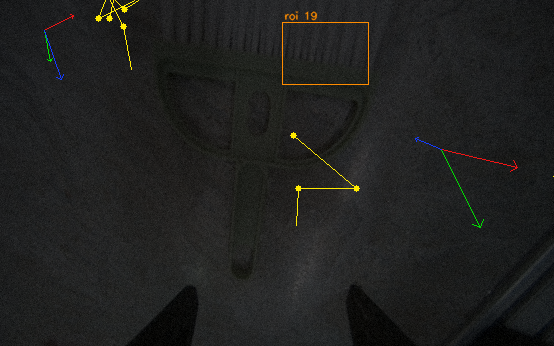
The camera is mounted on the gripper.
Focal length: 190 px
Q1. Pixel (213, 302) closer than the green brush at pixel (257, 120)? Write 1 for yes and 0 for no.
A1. 0

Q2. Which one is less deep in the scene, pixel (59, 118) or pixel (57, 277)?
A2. pixel (59, 118)

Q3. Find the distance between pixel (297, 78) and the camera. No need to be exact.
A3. 98 millimeters

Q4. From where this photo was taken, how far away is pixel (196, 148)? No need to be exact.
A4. 108 millimeters

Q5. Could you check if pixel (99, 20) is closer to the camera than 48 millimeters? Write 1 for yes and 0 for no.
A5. 0

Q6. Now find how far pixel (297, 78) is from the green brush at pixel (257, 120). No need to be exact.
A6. 28 millimeters

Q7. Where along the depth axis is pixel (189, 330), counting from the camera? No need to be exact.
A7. 84 millimeters

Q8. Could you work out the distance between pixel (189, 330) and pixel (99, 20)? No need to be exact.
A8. 148 millimeters

